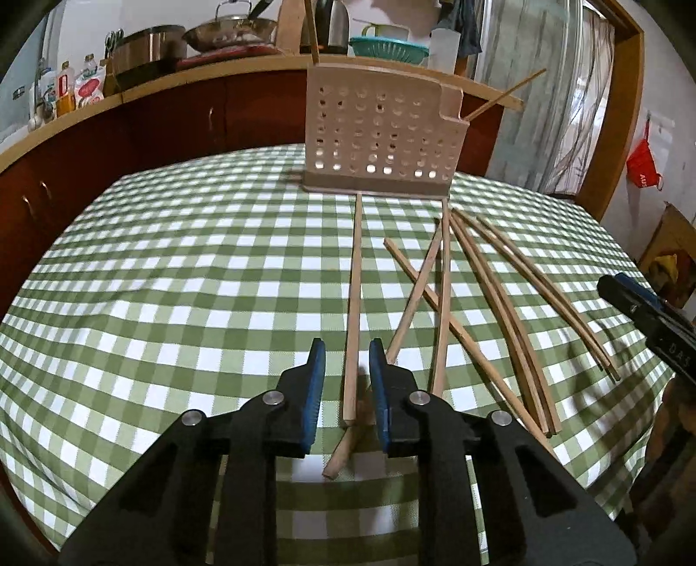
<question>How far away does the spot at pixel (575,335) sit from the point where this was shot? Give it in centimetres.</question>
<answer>16.7 centimetres</answer>
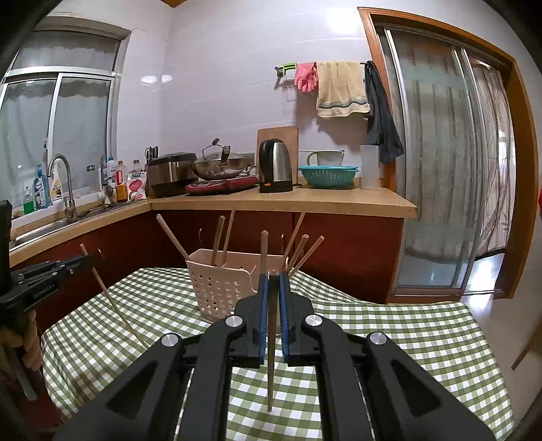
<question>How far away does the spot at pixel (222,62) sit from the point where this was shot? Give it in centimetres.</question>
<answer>112.5 centimetres</answer>
